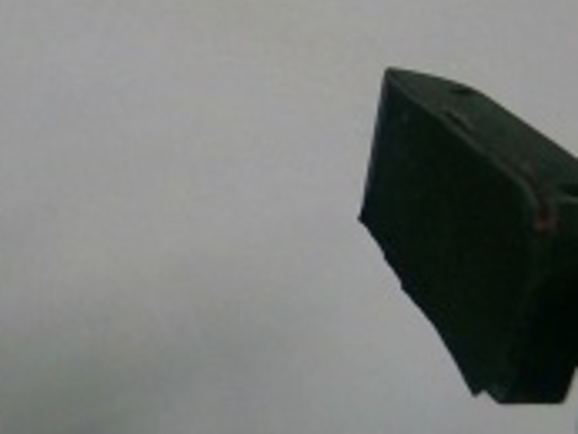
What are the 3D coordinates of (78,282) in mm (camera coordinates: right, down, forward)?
(-44, 14, 149)

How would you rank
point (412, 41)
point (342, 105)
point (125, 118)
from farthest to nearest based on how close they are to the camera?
point (412, 41) → point (342, 105) → point (125, 118)

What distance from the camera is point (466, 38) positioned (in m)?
0.25

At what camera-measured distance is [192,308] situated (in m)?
0.15

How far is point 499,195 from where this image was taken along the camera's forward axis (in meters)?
0.09

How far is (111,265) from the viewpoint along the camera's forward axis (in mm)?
154

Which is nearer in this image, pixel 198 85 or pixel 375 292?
pixel 375 292

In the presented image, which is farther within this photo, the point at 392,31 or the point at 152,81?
the point at 392,31

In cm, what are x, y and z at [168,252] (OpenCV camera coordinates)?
(-2.7, 0.8, 16.0)

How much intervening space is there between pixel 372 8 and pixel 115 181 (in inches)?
4.77

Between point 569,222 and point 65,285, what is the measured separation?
0.10 metres

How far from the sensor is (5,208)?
0.15m

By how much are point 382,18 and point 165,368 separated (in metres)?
0.15

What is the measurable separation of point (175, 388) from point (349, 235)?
60mm

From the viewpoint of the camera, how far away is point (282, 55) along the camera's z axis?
0.717 ft

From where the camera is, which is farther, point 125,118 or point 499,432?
point 125,118

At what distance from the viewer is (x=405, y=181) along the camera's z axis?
0.10 meters

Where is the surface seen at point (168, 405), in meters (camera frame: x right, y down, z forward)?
(-0.023, 0.036, 0.139)

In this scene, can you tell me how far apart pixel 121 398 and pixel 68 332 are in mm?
17

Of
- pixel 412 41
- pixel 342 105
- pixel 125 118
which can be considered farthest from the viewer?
pixel 412 41

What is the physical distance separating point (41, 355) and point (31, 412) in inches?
0.46

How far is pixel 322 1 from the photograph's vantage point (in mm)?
243

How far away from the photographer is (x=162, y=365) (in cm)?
14.3
